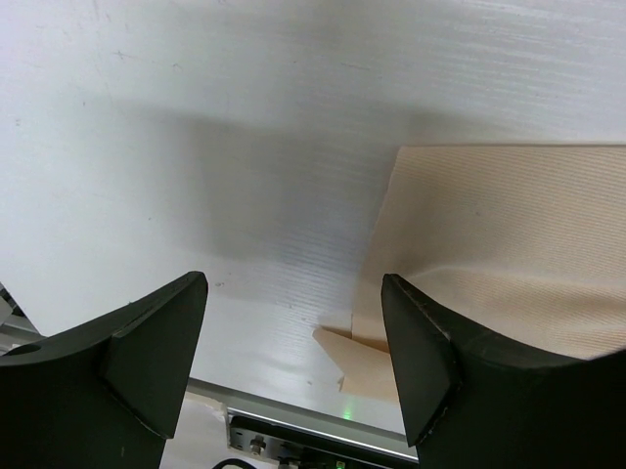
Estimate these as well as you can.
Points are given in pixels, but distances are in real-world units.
How far apart, point to point, are point x=125, y=68 and point x=159, y=218? approx. 0.067 m
Range to point x=125, y=68? approx. 0.121 m
Distance of point x=15, y=143 relative to point x=318, y=387? approx. 0.216 m
Check: point x=265, y=427 nearer than 0.1 m to camera? Answer yes or no. no
